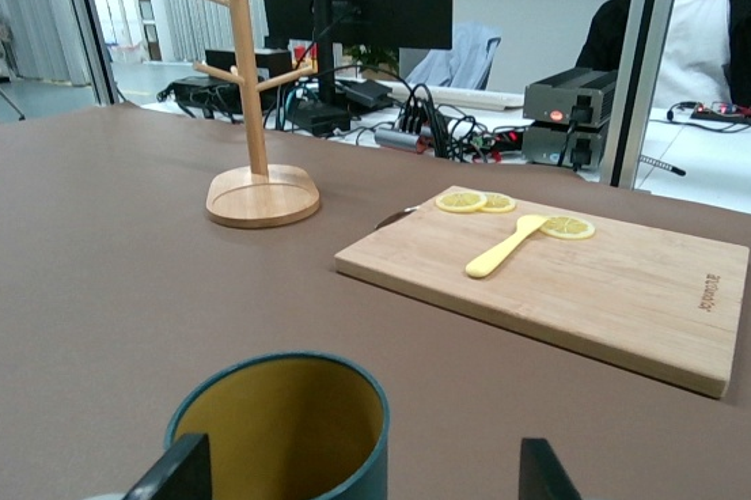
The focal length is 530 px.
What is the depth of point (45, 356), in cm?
38.6
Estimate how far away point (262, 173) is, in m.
0.736
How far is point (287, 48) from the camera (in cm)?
134.0
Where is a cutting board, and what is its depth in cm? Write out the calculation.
Location: (640, 291)
Edges: (354, 243), (738, 323)
Apparent size = √((738 − 354)² + (323 − 243)²) = 392 px
Real size ≈ 33.2 cm
Depth = focal length × real size / apparent size = 530 × 33.2 / 392 = 44.9 cm
